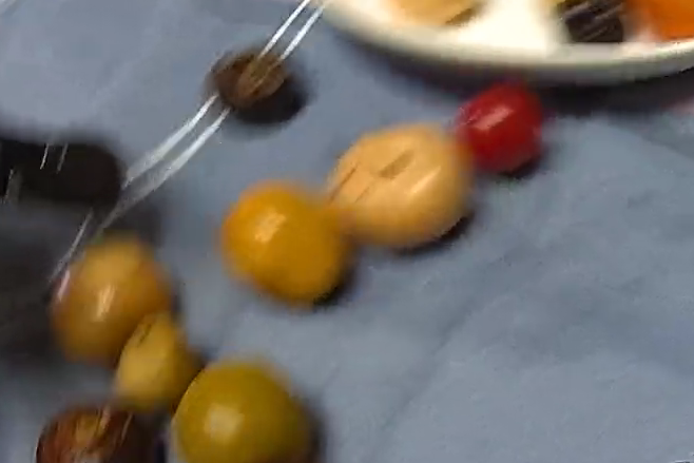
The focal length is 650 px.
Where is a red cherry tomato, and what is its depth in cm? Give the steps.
Position in the image: (498, 124)
Edges: (484, 90), (522, 167)
Apparent size = sqrt((522 - 484)**2 + (167 - 90)**2) = 86 px
Physical size ~ 3.1 cm
Depth = focal length * physical size / apparent size = 650 * 3.1 / 86 = 23.4 cm
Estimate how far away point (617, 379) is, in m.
0.180
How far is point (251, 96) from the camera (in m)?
0.258
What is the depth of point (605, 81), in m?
0.221
